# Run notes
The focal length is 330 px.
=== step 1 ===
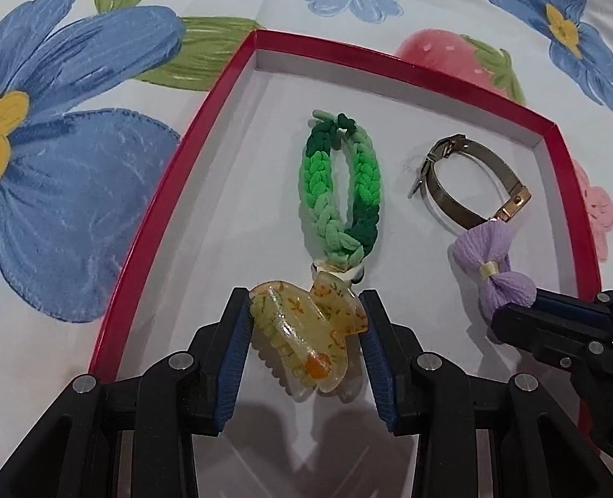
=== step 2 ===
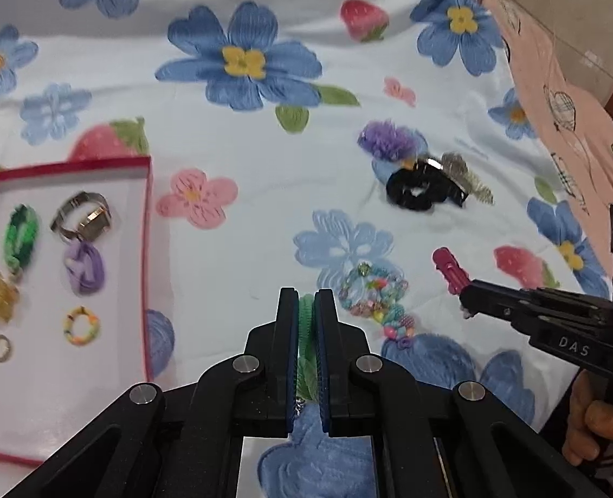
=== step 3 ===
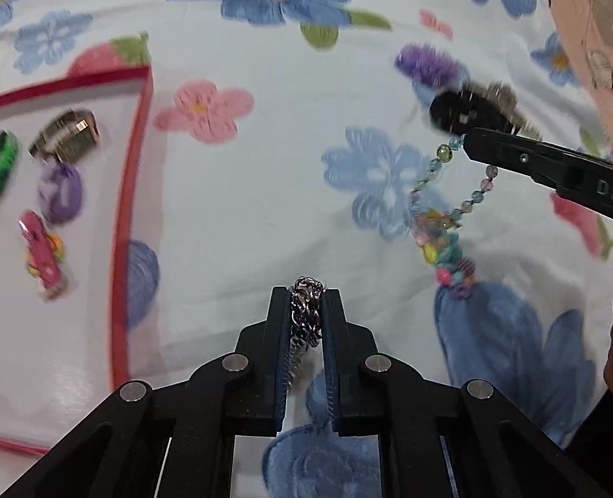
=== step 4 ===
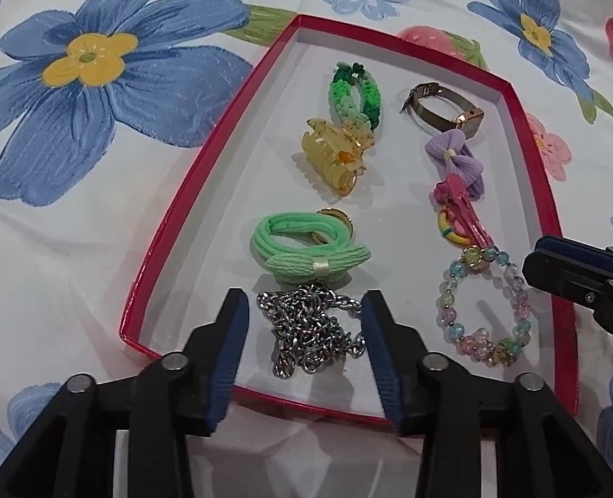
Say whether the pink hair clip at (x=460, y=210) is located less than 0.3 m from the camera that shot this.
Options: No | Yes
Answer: Yes
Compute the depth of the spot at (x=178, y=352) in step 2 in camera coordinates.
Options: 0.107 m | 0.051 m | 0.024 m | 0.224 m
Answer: 0.224 m
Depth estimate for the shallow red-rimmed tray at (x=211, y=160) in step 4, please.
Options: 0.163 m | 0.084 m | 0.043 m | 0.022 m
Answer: 0.163 m
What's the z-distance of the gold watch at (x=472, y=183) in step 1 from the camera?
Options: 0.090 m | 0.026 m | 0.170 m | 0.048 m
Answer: 0.170 m
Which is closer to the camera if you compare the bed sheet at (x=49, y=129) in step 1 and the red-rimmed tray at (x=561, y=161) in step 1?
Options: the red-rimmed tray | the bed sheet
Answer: the bed sheet
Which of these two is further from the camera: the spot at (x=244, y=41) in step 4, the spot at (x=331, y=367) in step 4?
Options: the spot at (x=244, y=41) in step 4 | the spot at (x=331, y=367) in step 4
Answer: the spot at (x=244, y=41) in step 4
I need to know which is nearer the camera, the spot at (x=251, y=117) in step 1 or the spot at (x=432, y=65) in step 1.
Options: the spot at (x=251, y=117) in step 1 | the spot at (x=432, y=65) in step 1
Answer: the spot at (x=251, y=117) in step 1
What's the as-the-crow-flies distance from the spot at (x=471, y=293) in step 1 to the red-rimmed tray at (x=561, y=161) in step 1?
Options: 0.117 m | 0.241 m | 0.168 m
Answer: 0.117 m
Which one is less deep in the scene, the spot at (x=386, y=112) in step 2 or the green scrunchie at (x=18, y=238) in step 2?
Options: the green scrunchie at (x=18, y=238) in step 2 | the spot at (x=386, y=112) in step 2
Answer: the green scrunchie at (x=18, y=238) in step 2
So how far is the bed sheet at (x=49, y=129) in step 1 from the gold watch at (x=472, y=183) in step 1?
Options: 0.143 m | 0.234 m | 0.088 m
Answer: 0.234 m
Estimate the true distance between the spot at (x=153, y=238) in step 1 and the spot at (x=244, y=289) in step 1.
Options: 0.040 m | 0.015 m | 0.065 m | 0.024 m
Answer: 0.040 m
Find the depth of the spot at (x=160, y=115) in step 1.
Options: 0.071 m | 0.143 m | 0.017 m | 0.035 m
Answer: 0.143 m
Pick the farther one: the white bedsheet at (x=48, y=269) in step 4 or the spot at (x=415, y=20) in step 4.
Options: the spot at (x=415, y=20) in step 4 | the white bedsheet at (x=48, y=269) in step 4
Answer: the spot at (x=415, y=20) in step 4
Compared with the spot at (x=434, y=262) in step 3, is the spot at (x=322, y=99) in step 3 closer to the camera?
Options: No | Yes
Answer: No
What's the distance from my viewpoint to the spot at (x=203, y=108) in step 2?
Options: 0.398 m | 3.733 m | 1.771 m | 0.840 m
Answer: 0.398 m
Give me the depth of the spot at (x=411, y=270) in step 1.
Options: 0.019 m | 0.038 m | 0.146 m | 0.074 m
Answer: 0.146 m
